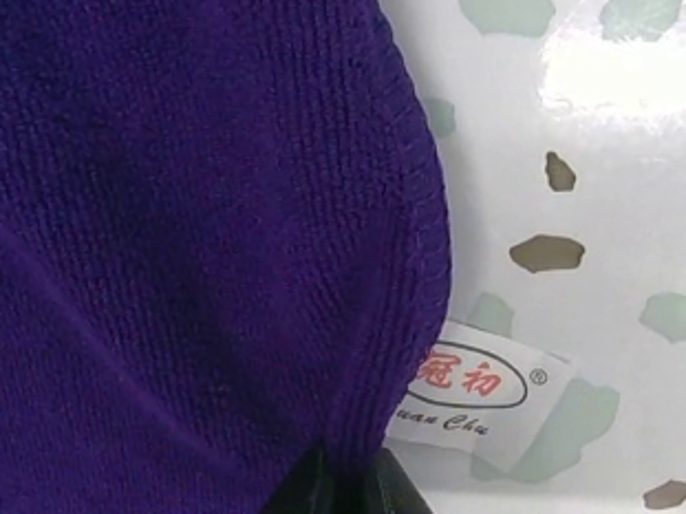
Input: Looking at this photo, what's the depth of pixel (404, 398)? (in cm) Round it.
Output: 13 cm from the camera.
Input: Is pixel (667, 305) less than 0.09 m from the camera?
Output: Nope
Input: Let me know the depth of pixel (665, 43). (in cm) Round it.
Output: Its depth is about 11 cm.
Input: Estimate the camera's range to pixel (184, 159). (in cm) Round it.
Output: It's 12 cm away.
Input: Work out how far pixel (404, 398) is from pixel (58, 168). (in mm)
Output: Best guess: 60 mm.
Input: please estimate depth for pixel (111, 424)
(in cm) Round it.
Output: Maybe 14 cm.
